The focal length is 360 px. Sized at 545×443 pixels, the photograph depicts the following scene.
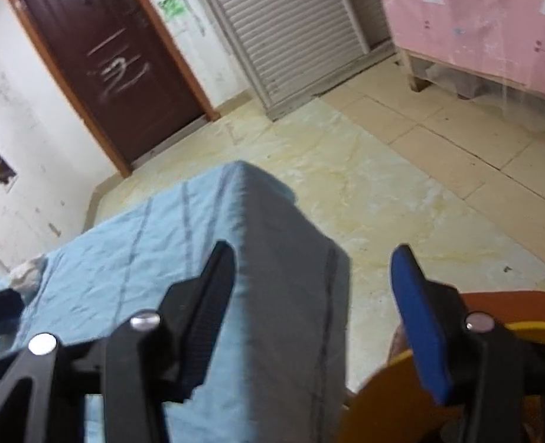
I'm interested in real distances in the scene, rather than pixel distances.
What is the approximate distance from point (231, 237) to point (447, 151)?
49.92 inches

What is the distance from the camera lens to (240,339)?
8.21 inches

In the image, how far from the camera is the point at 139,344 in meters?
0.073

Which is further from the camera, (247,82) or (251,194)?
(247,82)

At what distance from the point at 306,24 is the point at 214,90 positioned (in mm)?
953

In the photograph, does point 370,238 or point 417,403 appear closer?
point 417,403

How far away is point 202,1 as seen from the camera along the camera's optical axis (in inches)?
68.16

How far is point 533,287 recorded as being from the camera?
30.67 inches

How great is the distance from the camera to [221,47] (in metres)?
2.370

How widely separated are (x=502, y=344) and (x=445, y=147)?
142.0 cm

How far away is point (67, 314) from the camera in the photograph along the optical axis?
0.310m

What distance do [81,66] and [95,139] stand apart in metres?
0.560

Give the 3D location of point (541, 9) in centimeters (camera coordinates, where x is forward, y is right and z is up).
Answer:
(69.5, 77.0, 58.7)

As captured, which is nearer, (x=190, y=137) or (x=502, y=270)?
(x=502, y=270)

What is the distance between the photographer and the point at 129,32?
2.222m

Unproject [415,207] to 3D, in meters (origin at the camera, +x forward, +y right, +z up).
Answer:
(1.194, 0.493, 0.042)

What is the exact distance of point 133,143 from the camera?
2638 mm
